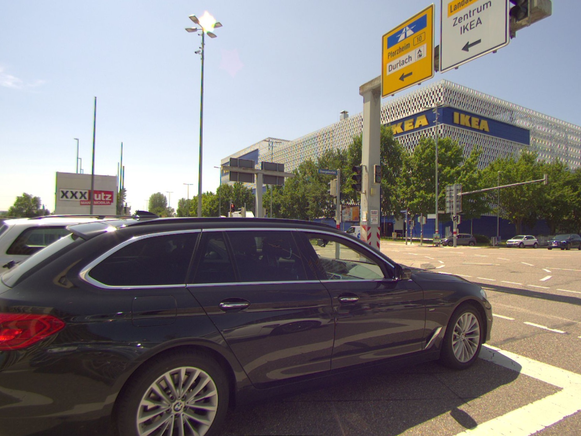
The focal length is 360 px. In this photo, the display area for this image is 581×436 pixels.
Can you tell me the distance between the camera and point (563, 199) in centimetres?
5567

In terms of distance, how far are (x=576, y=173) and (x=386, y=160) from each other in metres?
30.2

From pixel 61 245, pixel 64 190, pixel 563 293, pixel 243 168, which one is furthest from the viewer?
pixel 64 190

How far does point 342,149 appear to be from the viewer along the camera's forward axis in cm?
7633

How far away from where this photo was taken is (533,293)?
7.70 meters

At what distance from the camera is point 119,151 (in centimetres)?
4367

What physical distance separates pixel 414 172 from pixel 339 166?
61.2 feet

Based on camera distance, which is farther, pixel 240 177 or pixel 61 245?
pixel 240 177

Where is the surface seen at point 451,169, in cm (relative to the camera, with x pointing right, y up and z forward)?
(2207, 645, 4959)

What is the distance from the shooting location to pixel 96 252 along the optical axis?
2143mm

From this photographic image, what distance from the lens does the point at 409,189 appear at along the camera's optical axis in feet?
173

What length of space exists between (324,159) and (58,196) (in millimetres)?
53426

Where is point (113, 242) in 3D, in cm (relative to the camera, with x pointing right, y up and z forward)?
(-111, -15, 223)

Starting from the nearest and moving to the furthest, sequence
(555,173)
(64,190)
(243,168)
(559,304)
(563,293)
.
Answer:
(559,304)
(563,293)
(243,168)
(64,190)
(555,173)

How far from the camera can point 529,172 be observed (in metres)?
50.9

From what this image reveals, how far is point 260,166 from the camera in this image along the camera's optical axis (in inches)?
1139

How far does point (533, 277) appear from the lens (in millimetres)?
10144

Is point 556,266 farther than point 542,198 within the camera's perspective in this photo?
No

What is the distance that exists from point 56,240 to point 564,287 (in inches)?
399

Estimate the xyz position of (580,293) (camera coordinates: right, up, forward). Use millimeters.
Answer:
(6280, -1564, 7867)

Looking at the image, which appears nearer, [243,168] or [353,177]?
[353,177]

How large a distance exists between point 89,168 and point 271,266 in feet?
95.0

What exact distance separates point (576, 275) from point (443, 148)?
46.6 m
